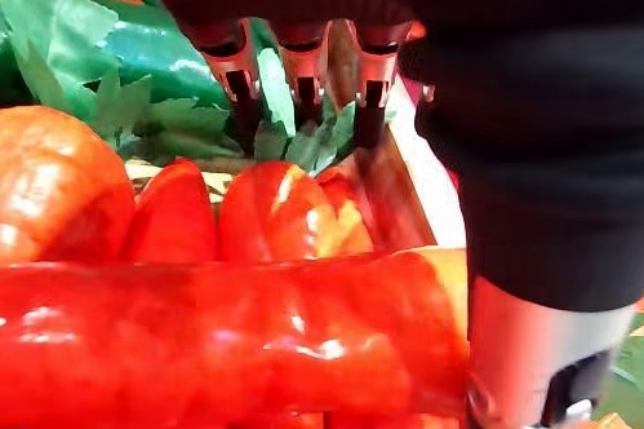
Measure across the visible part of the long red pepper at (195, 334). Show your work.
True size ~ 3.1 cm
Opposite edges: (193, 267), (199, 421)
Apparent size = sqrt((199 - 193)**2 + (421 - 267)**2) = 154 px
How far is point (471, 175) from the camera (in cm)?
5.8
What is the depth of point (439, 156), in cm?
6.2
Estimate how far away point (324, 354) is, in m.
0.078
